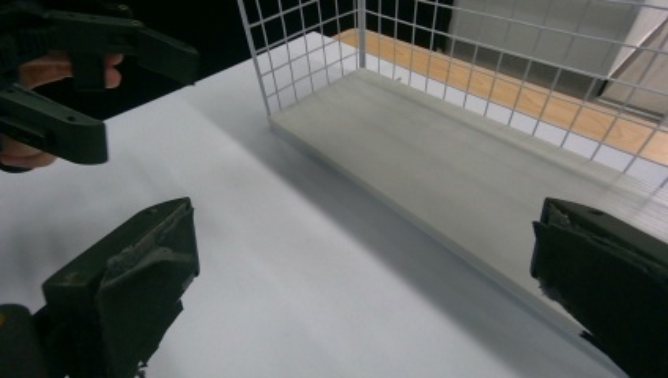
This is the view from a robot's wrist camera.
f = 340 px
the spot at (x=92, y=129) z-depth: 14.5 cm
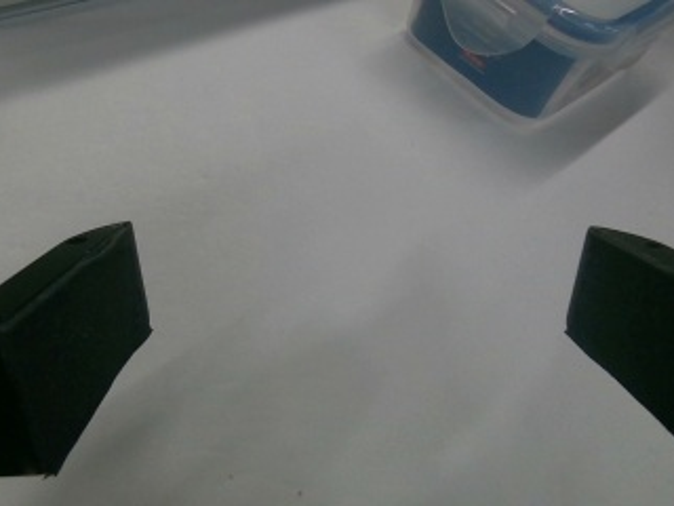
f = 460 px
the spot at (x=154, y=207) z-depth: 14.4 cm
